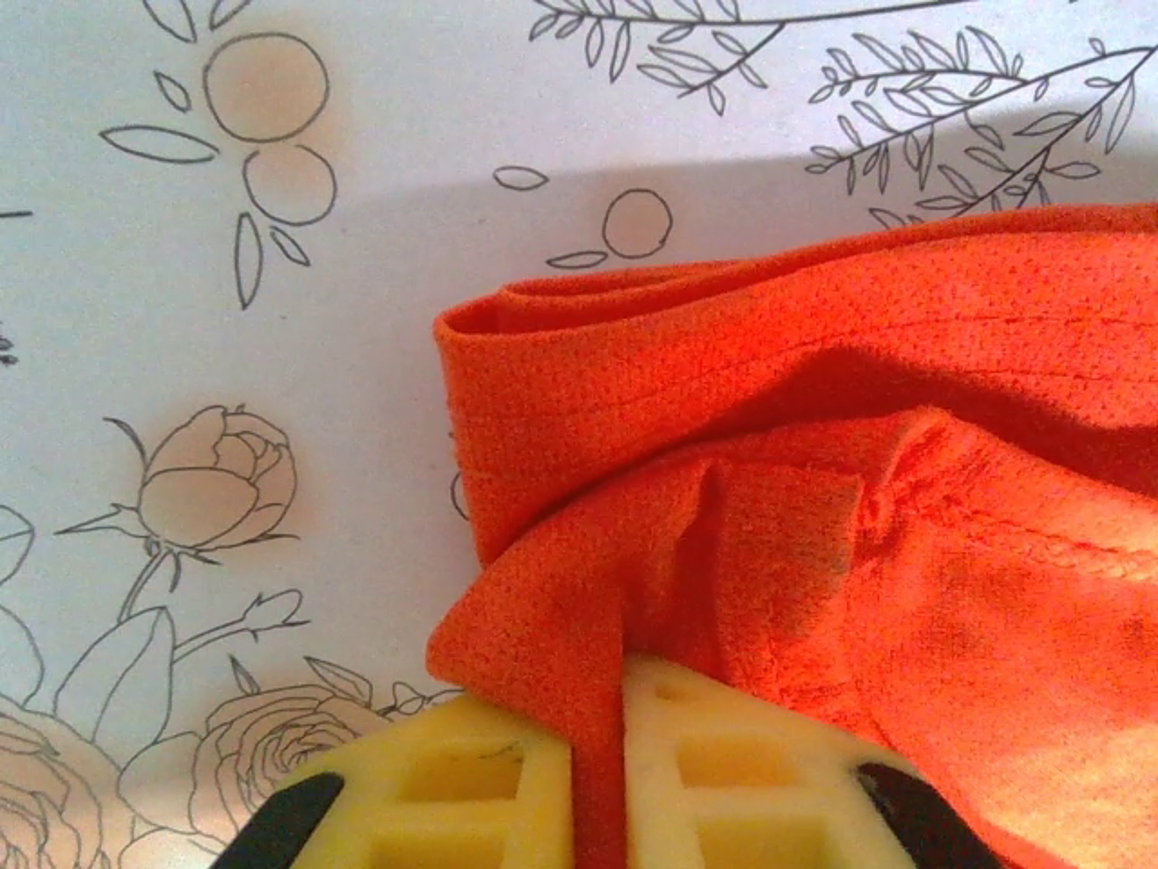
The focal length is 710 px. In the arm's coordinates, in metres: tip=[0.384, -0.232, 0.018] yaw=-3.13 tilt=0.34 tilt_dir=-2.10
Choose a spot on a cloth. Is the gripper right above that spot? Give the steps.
Cloth: pixel (597, 688)
Going straight down, the gripper lands at: (598, 693)
Error right in the picture ≈ -0.004 m
Error up in the picture ≈ 0.012 m
Picture right, in the arm's axes = (cos(yaw), sin(yaw)) = (cos(-3.13), sin(-3.13)) = (-1.000, -0.012)
Picture up, in the arm's axes = (-sin(yaw), cos(yaw)) = (0.012, -1.000)
Move = error right × picture right + error up × picture up = -0.004 × (-1.000, -0.012) + 0.012 × (0.012, -1.000) = (0.004, -0.012) m
Target = tip + move = (0.384, -0.232) + (0.004, -0.012) = (0.388, -0.244) m
Length of the move = √(0.004² + (-0.012)²) = 0.013 m
Lined up (within 0.02 m)? 0.013 < 0.02, so yes
